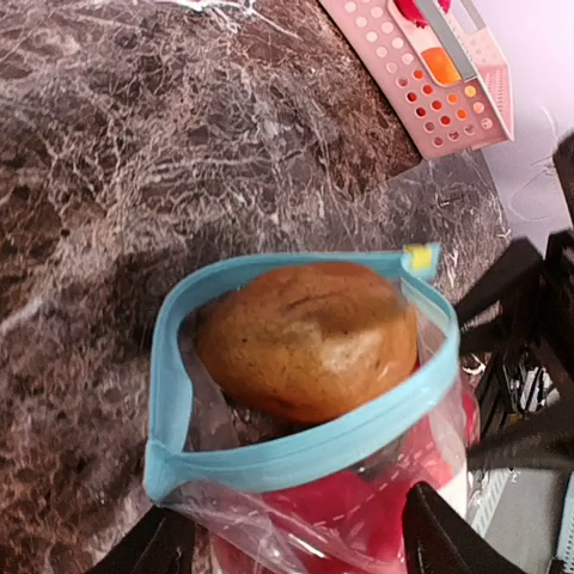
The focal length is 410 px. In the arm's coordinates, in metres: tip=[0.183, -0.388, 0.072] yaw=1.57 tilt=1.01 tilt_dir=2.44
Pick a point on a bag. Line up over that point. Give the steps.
Bag: at (309, 501)
Where the gripper would land: (299, 505)
Gap right in the image ≈ 0.001 m
Gap up in the image ≈ 0.002 m
Image right, in the arm's axes = (cos(yaw), sin(yaw)) = (cos(1.57), sin(1.57)) = (0.001, 1.000)
Image up, in the arm's axes = (-sin(yaw), cos(yaw)) = (-1.000, 0.001)
Move = gap right · image right + gap up · image up = 0.001 · (0.001, 1.000) + 0.002 · (-1.000, 0.001) = (-0.002, 0.001) m
Goal = tip + move = (0.183, -0.388) + (-0.002, 0.001) = (0.181, -0.387) m
Distance to move = √((-0.002)² + 0.001²) = 0.002 m
Lined up before moving (within 0.02 m)? 0.002 < 0.02, so yes
